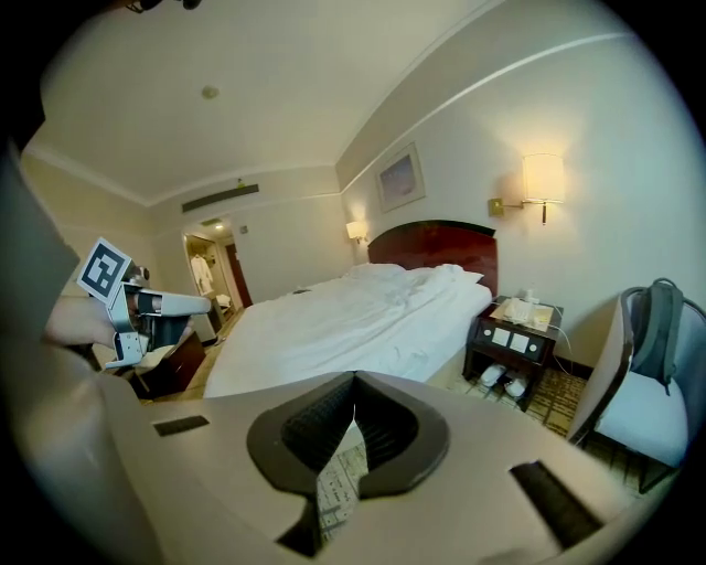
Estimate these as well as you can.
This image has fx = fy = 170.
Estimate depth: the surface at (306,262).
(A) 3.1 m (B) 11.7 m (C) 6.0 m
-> (A)
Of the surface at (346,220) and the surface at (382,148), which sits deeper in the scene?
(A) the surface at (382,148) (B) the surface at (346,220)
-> (B)
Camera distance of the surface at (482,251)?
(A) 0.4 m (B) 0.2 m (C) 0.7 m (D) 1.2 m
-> (D)
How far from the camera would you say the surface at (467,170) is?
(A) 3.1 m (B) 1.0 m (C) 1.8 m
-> (B)
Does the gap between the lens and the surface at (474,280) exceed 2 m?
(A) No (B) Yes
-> (A)
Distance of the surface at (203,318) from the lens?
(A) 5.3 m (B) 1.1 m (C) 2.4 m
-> (C)
